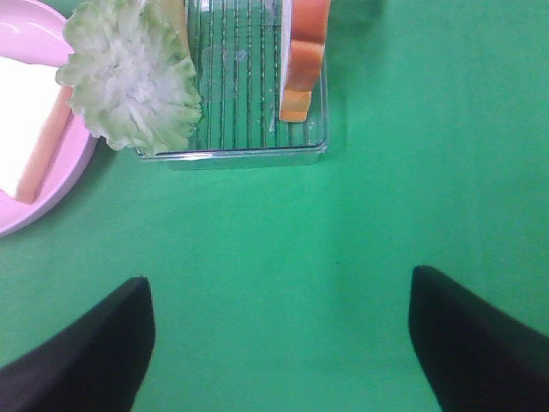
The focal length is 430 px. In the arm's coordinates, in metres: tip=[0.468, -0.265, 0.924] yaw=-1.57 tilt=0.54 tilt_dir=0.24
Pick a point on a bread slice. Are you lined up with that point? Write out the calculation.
Bread slice: at (35, 111)
Going straight down, the gripper lands at: (305, 276)
Gap right in the image ≈ -0.210 m
Gap up in the image ≈ 0.128 m
Image right, in the arm's axes = (cos(yaw), sin(yaw)) = (cos(-1.57), sin(-1.57)) = (0.001, -1.000)
Image up, in the arm's axes = (-sin(yaw), cos(yaw)) = (1.000, 0.001)
Move = gap right * image right + gap up * image up = -0.210 * (0.001, -1.000) + 0.128 * (1.000, 0.001) = (0.128, 0.210) m
Goal = tip + move = (0.468, -0.265) + (0.128, 0.210) = (0.596, -0.055) m
Distance to move = sqrt(0.128^2 + 0.210^2) = 0.246 m
Lined up (within 0.02 m)? 0.246 >= 0.02, so no
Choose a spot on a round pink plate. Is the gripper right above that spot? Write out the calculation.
Round pink plate: at (31, 26)
Going straight down, the gripper lands at: (305, 276)
Gap right in the image ≈ -0.235 m
Gap up in the image ≈ 0.212 m
Image right, in the arm's axes = (cos(yaw), sin(yaw)) = (cos(-1.57), sin(-1.57)) = (0.001, -1.000)
Image up, in the arm's axes = (-sin(yaw), cos(yaw)) = (1.000, 0.001)
Move = gap right * image right + gap up * image up = -0.235 * (0.001, -1.000) + 0.212 * (1.000, 0.001) = (0.212, 0.235) m
Goal = tip + move = (0.468, -0.265) + (0.212, 0.235) = (0.680, -0.030) m
Distance to move = sqrt(0.212^2 + 0.235^2) = 0.316 m
Lined up (within 0.02 m)? 0.316 >= 0.02, so no
